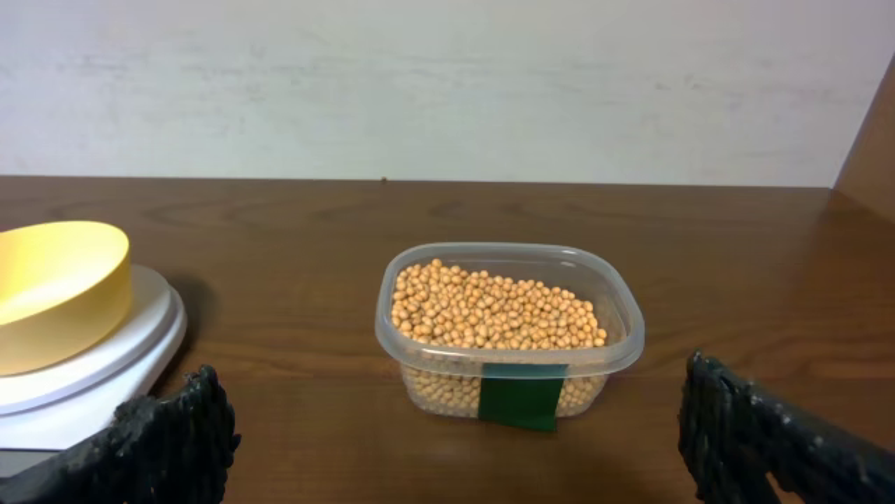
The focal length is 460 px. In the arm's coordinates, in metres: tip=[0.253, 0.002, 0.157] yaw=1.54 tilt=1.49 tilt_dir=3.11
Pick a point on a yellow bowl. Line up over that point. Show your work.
Yellow bowl: pixel (63, 258)
Where the gripper would land: below the image
Offset right in the image ≈ -0.276 m
Offset up in the image ≈ 0.213 m
Image right, in the arm's axes = (cos(yaw), sin(yaw)) = (cos(1.54), sin(1.54)) = (0.031, 1.000)
Image up, in the arm's axes = (-sin(yaw), cos(yaw)) = (-1.000, 0.031)
Move = offset right * image right + offset up * image up = -0.276 * (0.031, 1.000) + 0.213 * (-1.000, 0.031) = (-0.222, -0.269) m
New position = tip + move = (0.253, 0.002) + (-0.222, -0.269) = (0.031, -0.267) m
Length of the move = sqrt((-0.222)^2 + (-0.269)^2) = 0.349 m
Lined up before the move (within 0.02 m)? 0.349 >= 0.02, so no
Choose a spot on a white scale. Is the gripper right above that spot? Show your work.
White scale: pixel (60, 399)
Where the gripper would land: below the image
Offset right in the image ≈ -0.226 m
Offset up in the image ≈ 0.122 m
Image right, in the arm's axes = (cos(yaw), sin(yaw)) = (cos(1.54), sin(1.54)) = (0.031, 1.000)
Image up, in the arm's axes = (-sin(yaw), cos(yaw)) = (-1.000, 0.031)
Move = offset right * image right + offset up * image up = -0.226 * (0.031, 1.000) + 0.122 * (-1.000, 0.031) = (-0.129, -0.222) m
New position = tip + move = (0.253, 0.002) + (-0.129, -0.222) = (0.124, -0.220) m
Length of the move = sqrt((-0.129)^2 + (-0.222)^2) = 0.257 m
Lined up (within 0.02 m)? 0.257 >= 0.02, so no
